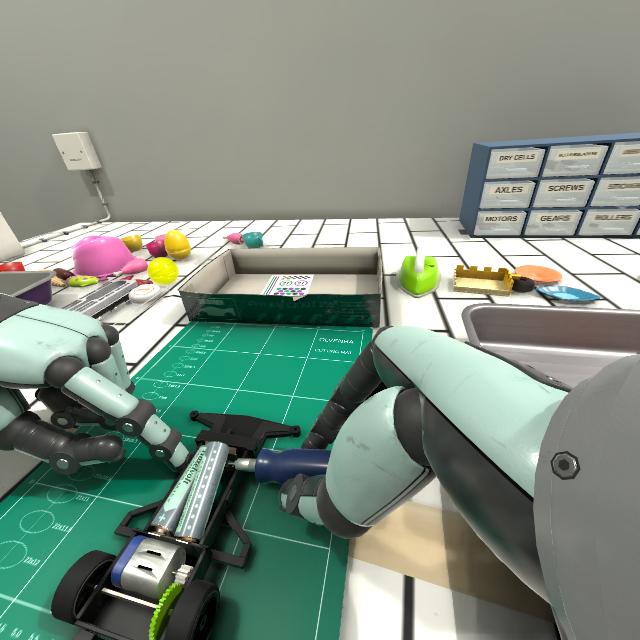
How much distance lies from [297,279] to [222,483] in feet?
0.995

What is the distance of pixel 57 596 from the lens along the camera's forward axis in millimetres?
129

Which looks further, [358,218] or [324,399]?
[358,218]

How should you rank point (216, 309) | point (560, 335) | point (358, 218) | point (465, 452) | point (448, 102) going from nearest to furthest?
point (465, 452) < point (560, 335) < point (216, 309) < point (448, 102) < point (358, 218)

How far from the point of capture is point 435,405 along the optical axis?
0.074m

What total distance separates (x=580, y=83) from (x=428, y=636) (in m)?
0.834

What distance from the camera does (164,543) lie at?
147mm

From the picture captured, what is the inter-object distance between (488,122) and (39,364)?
792mm

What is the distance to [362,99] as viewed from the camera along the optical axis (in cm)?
62.8

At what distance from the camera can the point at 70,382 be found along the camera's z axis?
15.9 centimetres

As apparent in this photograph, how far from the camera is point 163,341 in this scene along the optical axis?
1.093ft

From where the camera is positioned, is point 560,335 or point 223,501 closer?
point 223,501

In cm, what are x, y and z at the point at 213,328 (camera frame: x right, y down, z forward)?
(-12.4, 1.0, 34.5)

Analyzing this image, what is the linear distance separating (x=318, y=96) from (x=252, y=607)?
0.798m

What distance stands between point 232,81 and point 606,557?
868 millimetres

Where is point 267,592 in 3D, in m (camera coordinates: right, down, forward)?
(-0.025, 0.132, 0.143)

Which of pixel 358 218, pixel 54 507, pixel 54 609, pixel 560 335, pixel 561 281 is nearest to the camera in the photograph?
pixel 54 609

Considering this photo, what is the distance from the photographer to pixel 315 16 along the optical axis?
1.882 feet

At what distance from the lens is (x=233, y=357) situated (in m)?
0.297

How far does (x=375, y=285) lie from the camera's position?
0.412 m

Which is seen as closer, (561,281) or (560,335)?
(560,335)

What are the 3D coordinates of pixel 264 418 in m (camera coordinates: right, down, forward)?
(-0.043, 0.077, 0.231)

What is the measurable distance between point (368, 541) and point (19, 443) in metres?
0.203
